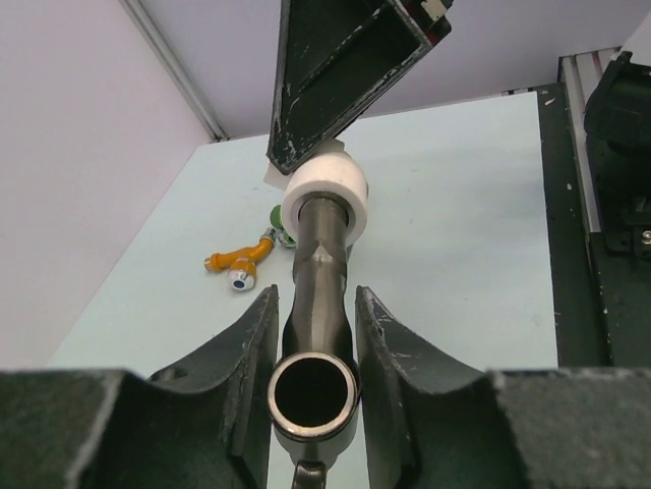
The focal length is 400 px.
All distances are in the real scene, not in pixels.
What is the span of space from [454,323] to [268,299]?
336 millimetres

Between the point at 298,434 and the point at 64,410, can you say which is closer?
the point at 64,410

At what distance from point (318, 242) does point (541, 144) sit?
523mm

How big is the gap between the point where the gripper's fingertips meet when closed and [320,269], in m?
0.018

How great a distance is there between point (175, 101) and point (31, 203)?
37.8cm

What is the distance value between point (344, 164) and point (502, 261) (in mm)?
340

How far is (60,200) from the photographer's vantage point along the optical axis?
2.066ft

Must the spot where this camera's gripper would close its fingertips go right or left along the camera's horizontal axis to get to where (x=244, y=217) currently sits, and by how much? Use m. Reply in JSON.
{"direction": "left", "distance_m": 0.142}

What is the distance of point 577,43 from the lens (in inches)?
24.65

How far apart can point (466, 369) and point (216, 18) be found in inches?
33.41

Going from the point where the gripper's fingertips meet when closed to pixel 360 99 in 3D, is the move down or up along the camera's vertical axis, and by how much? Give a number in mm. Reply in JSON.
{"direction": "up", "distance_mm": 81}

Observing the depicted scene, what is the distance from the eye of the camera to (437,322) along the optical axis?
1.407 feet

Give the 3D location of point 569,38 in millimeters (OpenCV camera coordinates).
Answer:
(380, -330, 622)

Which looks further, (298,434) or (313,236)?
(313,236)

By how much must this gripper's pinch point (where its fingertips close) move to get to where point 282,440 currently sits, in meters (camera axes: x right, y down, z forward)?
(-0.010, 0.031, -0.049)

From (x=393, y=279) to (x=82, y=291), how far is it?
522 millimetres

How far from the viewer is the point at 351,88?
0.169 meters

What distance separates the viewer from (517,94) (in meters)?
0.665

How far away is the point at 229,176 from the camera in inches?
30.80

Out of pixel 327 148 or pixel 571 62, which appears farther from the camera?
pixel 571 62

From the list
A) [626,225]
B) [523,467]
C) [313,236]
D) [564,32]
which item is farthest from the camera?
[564,32]

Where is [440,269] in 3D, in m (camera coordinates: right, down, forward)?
(0.133, 0.026, 0.471)

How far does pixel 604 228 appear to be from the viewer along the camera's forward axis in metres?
0.418

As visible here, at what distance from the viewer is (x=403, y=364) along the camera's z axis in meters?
0.078

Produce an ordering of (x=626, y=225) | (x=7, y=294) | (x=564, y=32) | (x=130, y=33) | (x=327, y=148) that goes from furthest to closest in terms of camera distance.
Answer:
(x=130, y=33) > (x=564, y=32) > (x=7, y=294) > (x=626, y=225) > (x=327, y=148)

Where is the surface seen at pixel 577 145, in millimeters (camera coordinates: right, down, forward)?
(330, -136, 523)

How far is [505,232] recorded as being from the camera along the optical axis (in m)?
0.473
